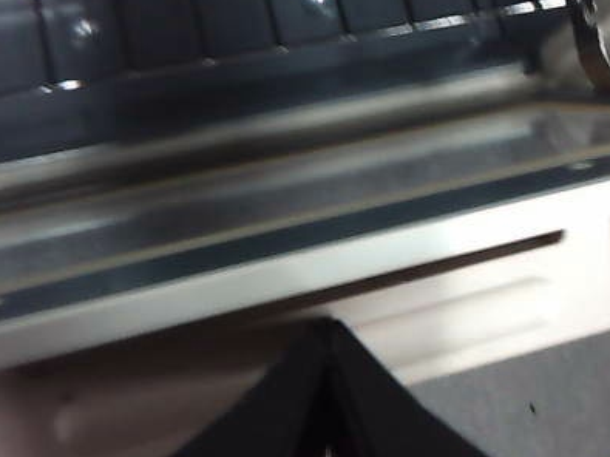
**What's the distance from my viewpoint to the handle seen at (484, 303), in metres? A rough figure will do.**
The distance from the camera to the handle seen at (484, 303) comes out to 0.16 m.

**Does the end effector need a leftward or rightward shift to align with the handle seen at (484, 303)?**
The handle seen at (484, 303) is positioned to the gripper's right.

